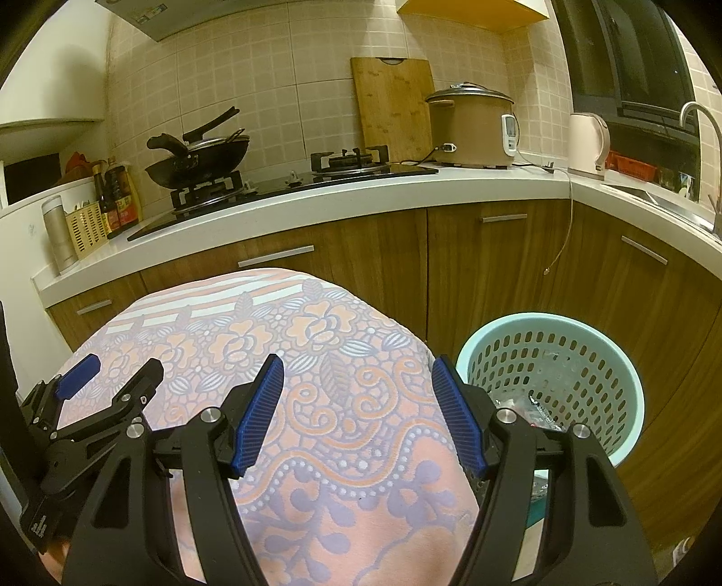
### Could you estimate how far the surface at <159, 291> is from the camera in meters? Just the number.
0.424

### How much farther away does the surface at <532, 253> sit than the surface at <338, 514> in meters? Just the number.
0.489

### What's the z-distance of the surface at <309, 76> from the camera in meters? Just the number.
0.770

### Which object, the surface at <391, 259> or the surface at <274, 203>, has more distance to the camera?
surface at <391, 259>

